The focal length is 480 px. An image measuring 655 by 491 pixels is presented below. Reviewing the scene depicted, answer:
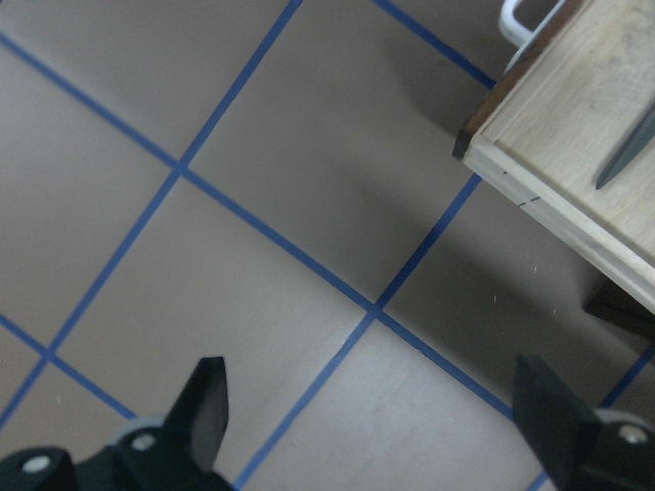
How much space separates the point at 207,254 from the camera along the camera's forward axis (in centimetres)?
45.6

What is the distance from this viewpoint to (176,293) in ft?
1.516

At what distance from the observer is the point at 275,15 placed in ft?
1.424

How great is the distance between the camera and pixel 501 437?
44.7 cm

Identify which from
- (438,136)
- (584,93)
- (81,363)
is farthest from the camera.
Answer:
(81,363)

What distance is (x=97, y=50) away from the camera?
450 mm

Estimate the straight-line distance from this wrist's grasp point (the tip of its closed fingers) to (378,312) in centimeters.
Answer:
29.1

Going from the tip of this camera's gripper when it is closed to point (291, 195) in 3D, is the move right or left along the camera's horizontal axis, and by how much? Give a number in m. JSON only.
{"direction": "left", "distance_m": 0.053}

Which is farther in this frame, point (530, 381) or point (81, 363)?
point (81, 363)

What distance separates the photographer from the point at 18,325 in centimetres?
47.7

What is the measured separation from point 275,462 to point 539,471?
251 mm

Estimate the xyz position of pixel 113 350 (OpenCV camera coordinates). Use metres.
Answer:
(-0.220, 0.105, 0.472)

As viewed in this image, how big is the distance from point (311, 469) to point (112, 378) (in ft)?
0.709

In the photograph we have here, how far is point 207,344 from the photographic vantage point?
1.521 ft

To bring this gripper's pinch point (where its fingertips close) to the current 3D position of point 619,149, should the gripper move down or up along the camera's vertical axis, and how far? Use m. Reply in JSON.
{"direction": "up", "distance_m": 0.100}

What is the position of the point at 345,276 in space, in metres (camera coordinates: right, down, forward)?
(0.009, 0.031, 0.448)

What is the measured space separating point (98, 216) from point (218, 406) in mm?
389

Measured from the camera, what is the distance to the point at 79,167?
1.506 feet

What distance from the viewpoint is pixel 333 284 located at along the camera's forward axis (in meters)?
0.449

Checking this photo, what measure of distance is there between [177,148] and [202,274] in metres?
0.121

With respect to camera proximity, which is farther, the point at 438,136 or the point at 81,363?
the point at 81,363

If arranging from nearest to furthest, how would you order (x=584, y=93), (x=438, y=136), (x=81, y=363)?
(x=584, y=93)
(x=438, y=136)
(x=81, y=363)

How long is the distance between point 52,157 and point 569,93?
451mm

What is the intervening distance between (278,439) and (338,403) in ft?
0.227

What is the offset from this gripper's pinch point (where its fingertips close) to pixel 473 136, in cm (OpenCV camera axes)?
(7.8, -10.9, 15.4)

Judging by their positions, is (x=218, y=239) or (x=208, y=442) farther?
(x=218, y=239)

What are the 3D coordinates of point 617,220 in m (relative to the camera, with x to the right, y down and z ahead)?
(0.187, -0.016, 0.316)
